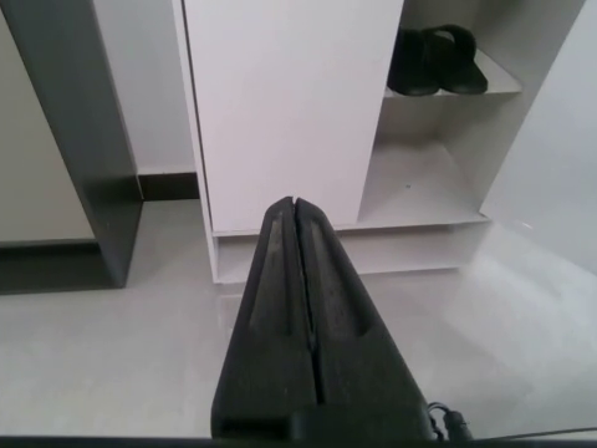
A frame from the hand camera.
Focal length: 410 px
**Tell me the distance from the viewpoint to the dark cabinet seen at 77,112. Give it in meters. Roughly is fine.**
0.63

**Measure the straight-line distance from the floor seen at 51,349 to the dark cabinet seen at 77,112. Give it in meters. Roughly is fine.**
0.43

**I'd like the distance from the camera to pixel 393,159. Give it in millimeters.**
904

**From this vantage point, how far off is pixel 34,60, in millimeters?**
495

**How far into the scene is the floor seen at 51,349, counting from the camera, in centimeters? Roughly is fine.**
71

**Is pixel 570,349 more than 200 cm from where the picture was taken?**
nope

